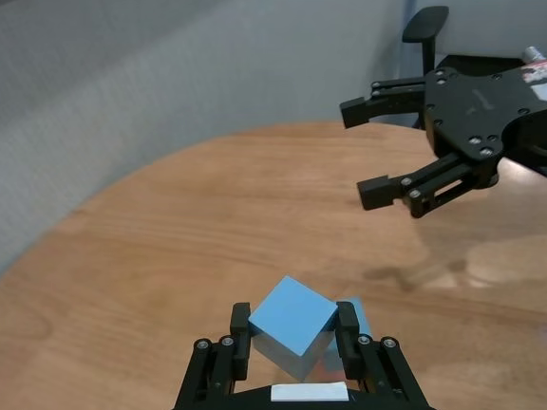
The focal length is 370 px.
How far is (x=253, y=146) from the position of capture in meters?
0.47

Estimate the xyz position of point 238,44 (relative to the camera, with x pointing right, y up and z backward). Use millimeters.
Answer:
(-56, 259, -605)

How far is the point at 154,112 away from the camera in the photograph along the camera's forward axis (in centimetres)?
50.7

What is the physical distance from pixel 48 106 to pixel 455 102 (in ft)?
1.27

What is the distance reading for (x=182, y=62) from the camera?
0.52 m

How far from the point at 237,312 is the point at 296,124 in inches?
14.13

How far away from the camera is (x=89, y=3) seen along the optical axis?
400mm

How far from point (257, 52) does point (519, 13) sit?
861 mm

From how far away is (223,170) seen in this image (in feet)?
1.46

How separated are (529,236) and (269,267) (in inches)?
8.51

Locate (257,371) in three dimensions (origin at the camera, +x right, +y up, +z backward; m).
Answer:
(-0.011, -0.120, -0.264)

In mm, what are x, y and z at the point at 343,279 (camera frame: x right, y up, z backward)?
(58, -62, -306)

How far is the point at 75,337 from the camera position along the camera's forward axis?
0.31m

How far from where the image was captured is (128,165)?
0.50m

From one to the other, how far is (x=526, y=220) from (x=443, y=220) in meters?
0.07

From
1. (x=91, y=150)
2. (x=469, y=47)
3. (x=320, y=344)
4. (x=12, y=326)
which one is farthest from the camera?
(x=469, y=47)

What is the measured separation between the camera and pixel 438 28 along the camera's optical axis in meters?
1.01

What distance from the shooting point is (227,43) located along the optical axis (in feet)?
1.92

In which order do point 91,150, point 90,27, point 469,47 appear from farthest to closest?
1. point 469,47
2. point 91,150
3. point 90,27

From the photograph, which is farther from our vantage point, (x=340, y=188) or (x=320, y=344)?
(x=340, y=188)

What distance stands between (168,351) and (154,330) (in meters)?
0.03

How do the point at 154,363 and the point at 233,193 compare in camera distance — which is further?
the point at 233,193

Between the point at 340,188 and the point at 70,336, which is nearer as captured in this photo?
the point at 70,336
